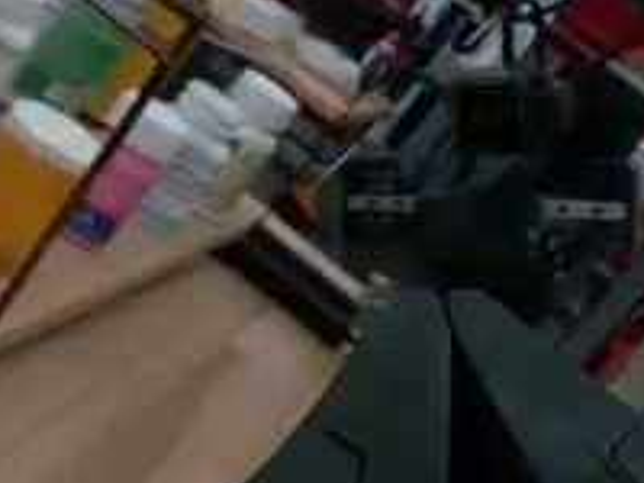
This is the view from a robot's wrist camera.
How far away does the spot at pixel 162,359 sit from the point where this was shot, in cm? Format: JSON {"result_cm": 59}
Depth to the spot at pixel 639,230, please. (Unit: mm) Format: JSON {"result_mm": 586}
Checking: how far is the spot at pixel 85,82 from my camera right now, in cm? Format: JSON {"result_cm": 62}
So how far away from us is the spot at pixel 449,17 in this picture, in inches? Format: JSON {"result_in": 99}
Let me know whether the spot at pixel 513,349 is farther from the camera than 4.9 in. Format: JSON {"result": false}
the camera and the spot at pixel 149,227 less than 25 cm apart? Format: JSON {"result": false}
